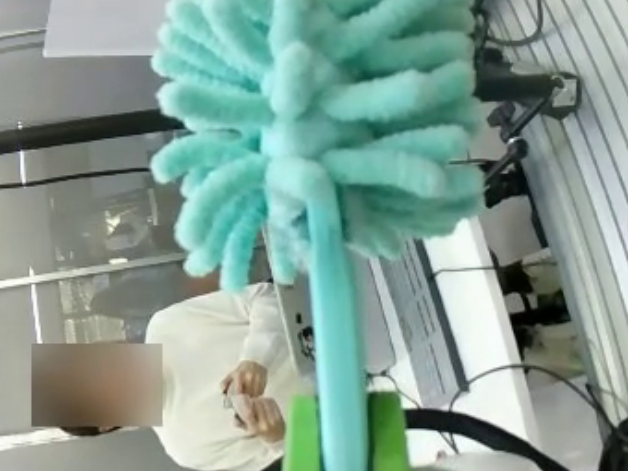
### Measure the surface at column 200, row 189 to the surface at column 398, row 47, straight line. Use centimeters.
4.8 centimeters.

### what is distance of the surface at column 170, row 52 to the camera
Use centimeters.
13.9 centimeters.

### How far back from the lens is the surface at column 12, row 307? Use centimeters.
259.0 centimeters.

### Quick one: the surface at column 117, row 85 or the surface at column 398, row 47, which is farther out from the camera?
The surface at column 117, row 85.

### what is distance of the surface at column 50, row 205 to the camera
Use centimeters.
275.5 centimeters.

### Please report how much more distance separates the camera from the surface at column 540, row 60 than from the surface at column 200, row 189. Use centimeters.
60.3 centimeters.

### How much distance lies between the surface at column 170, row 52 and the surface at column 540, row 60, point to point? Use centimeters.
68.7 centimeters.

